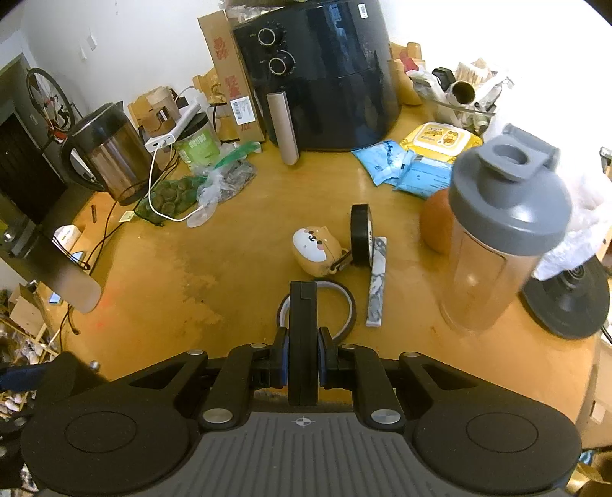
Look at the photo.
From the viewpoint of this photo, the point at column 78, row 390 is 0.11 meters away.
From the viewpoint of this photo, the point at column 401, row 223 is 0.37 meters away.
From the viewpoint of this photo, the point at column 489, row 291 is 0.19 meters away.
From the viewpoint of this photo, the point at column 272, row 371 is 0.09 meters away.
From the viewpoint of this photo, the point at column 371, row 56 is 0.37 meters away.
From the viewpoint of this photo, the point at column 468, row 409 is 0.05 meters away.
